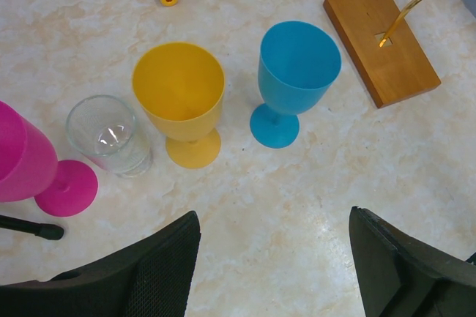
- If this scene were split into depth-ordered layers for compositing, would the layer for the blue goblet at x=299, y=66 sit below the layer for the pink goblet at x=21, y=166?
- yes
- If a gradient fades the image to black at its bottom edge, which of the pink goblet at x=21, y=166 or the yellow goblet at x=179, y=82 would be dimmed more?
- the pink goblet
- With only the camera's flash as light, would the blue goblet at x=299, y=66 receive more flash light than the pink goblet at x=21, y=166?
- no
- If you rotated this photo by 180 degrees, would the blue goblet at x=299, y=66 be the higher of the two, compared with the pink goblet at x=21, y=166?
- no
- If a reach ended at the blue goblet at x=299, y=66 instead of the yellow goblet at x=179, y=82, which way must the arm go to fix it, right or left?
- left
- To blur out the pink goblet at x=21, y=166 for privacy, which half of the image should I blur, left or right?
- left
